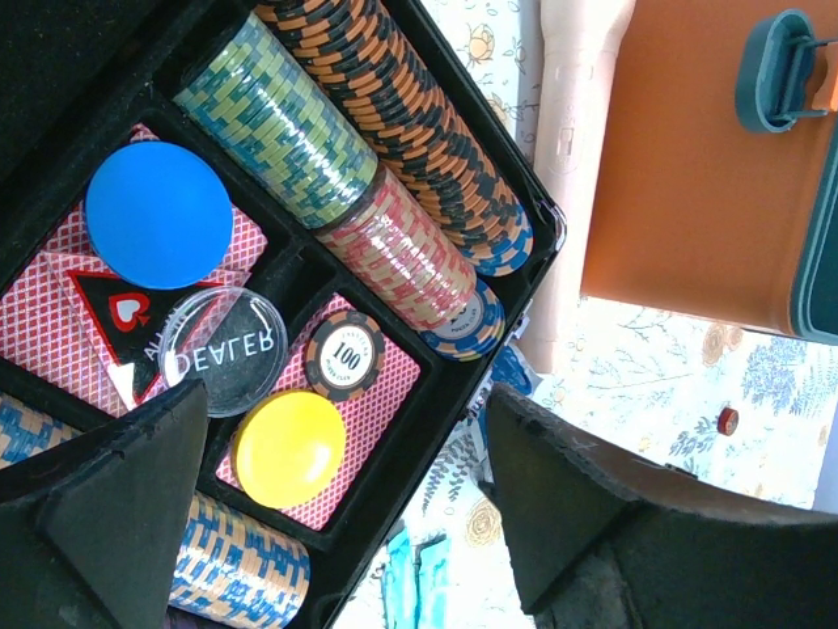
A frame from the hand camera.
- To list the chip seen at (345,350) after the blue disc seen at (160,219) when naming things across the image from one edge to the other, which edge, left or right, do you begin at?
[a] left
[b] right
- [a]
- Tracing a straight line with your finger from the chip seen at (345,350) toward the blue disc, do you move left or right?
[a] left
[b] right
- [a]
